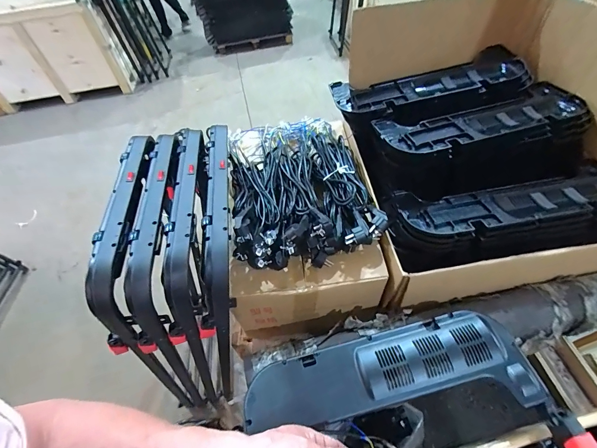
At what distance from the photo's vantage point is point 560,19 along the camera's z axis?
741 millimetres

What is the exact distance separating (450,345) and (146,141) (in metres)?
0.806

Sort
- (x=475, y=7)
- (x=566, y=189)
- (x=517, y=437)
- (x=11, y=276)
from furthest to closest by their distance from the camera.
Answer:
(x=11, y=276), (x=475, y=7), (x=566, y=189), (x=517, y=437)

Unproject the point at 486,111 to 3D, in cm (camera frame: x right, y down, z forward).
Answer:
(45.0, -26.8, 72.4)

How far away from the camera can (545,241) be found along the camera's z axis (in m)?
0.628

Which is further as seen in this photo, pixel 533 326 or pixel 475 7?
pixel 475 7

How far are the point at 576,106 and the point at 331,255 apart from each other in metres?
0.663

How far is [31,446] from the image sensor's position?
0.318m

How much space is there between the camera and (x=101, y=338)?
1.935 meters

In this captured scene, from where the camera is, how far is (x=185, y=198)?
0.630m

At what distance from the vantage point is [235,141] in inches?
35.48

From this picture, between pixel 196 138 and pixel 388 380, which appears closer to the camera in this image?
pixel 388 380

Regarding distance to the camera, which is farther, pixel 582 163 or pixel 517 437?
pixel 582 163

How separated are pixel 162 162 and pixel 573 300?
3.039 feet

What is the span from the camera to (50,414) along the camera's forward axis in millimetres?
342

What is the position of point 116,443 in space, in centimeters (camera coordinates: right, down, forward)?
(-20.8, 25.0, 34.6)

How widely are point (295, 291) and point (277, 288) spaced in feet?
0.125

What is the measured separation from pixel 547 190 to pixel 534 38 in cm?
43.9

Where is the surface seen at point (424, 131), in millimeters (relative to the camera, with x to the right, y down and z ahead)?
(295, -216, 710)

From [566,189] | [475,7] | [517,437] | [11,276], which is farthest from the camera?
[11,276]

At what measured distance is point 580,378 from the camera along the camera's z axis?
0.731 metres

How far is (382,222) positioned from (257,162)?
40.9 centimetres

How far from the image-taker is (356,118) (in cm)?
78.6
